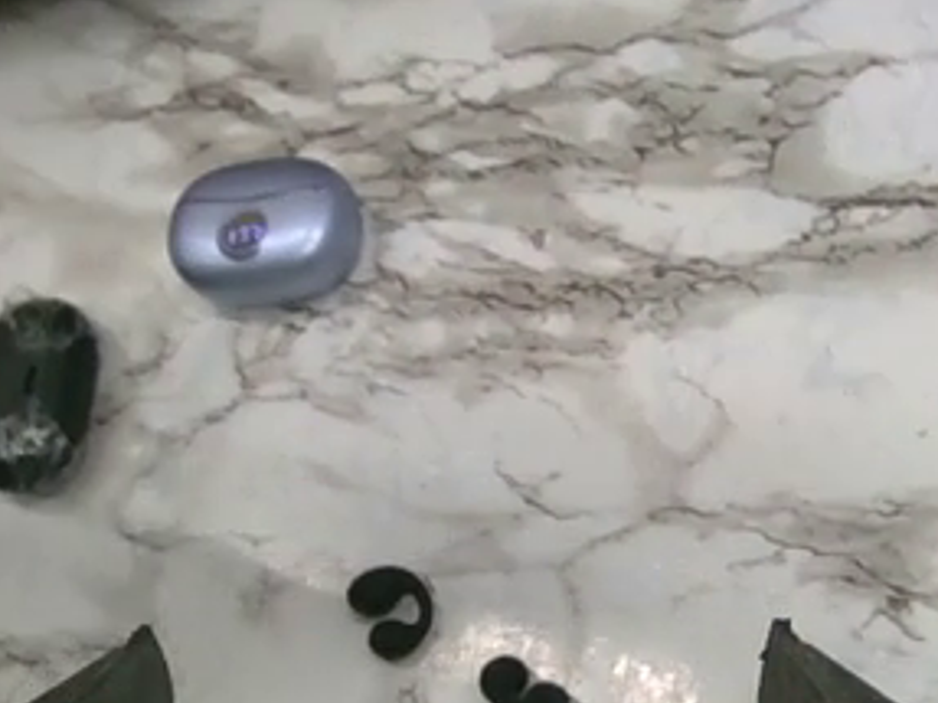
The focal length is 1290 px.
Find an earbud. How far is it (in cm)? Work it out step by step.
Pixel: (384, 586)
Endpoints: (375, 570), (415, 649)
Span in pixels = sqrt((415 - 375)**2 + (649 - 570)**2) = 89 px
Real span ~ 2.6 cm
Distance from the camera = focal length * real span / span in pixels = 1290 * 2.6 / 89 = 37.7 cm
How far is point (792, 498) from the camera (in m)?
0.36
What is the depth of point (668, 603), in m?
0.36
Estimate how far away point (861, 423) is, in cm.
36.2
